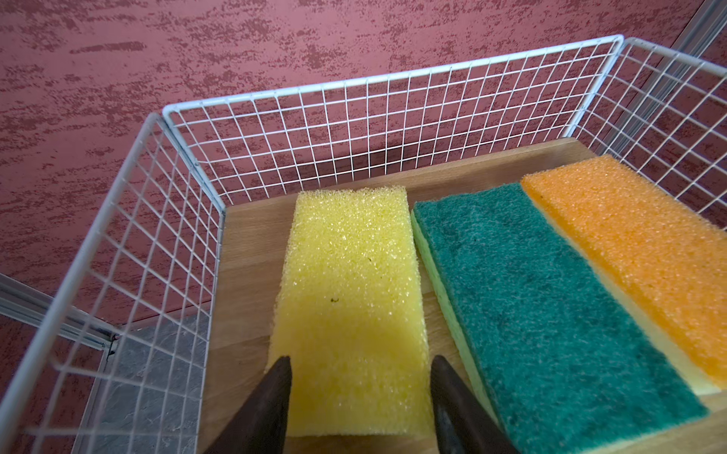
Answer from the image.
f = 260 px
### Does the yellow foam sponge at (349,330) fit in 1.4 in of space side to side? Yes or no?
No.

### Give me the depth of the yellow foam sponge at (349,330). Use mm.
That's 106 mm.

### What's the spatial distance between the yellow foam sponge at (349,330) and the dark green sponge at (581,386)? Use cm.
Around 8.9 cm.

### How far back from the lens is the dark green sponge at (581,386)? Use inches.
Its depth is about 3.7 in.

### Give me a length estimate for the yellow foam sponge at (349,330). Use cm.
Probably 11.1 cm.

